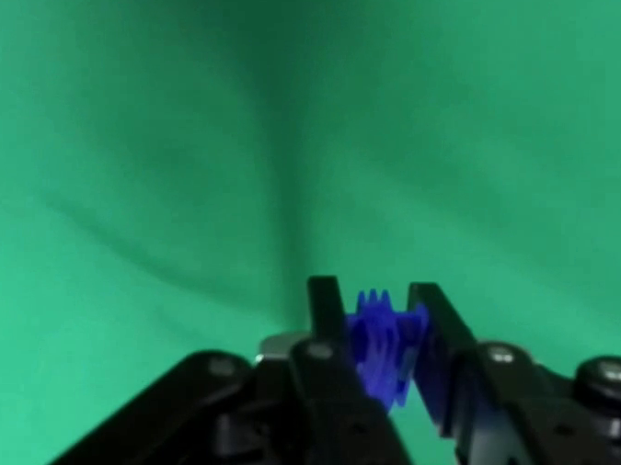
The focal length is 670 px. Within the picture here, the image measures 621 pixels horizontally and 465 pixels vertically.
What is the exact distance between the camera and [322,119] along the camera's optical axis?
0.967 ft

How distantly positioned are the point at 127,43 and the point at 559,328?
9.43 inches

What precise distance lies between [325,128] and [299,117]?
0.041ft

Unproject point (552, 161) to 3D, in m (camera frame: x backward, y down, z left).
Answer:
(-0.322, -0.033, -0.111)

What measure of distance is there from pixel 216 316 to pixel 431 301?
16.0 centimetres

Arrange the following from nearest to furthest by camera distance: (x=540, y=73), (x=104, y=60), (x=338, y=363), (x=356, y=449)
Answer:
(x=356, y=449) < (x=338, y=363) < (x=104, y=60) < (x=540, y=73)

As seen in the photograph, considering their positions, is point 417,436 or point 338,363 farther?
point 417,436

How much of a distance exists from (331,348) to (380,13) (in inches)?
7.96

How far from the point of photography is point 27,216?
274 millimetres

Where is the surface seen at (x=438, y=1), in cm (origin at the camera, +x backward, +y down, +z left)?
(-29.8, -9.9, -5.4)

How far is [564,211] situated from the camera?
0.327 metres

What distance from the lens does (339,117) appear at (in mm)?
296

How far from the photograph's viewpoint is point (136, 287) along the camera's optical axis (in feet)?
0.947

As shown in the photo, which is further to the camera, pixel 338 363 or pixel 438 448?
pixel 438 448

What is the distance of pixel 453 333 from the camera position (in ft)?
0.464

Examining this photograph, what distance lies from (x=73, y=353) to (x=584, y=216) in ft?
0.799

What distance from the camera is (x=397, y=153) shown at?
305 mm

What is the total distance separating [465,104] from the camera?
1.011 ft

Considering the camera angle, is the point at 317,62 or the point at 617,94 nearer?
the point at 317,62

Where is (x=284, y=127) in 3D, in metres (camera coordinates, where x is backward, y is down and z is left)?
(-0.292, -0.045, 0.011)

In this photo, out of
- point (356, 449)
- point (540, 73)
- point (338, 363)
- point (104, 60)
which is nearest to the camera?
point (356, 449)

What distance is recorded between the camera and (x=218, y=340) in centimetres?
30.1
